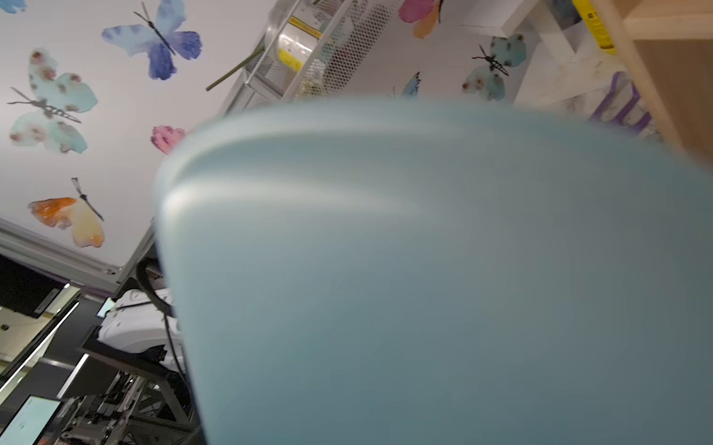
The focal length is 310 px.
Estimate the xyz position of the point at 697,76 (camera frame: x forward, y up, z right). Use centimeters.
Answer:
(19.0, 9.0, 22.7)

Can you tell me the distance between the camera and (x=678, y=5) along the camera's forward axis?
0.475 ft

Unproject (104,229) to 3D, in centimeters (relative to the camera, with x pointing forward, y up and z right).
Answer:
(60.3, -1.1, -46.0)

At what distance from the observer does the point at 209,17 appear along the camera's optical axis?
0.519m

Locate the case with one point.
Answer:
(459, 306)

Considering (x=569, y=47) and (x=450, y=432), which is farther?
(x=569, y=47)

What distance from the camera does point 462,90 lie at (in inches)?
24.38

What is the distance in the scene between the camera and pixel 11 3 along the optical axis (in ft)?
1.582

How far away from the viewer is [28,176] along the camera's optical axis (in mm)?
556

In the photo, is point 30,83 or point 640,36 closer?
point 640,36

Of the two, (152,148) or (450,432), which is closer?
(450,432)

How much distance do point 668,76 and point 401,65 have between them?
0.458m

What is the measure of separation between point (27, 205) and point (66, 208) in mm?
52

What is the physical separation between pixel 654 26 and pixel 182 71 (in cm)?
60.8

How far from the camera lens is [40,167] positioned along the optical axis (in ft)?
1.822

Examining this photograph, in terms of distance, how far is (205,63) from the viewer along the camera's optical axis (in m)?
0.542

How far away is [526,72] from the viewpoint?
1.840ft

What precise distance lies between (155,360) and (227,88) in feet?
1.346
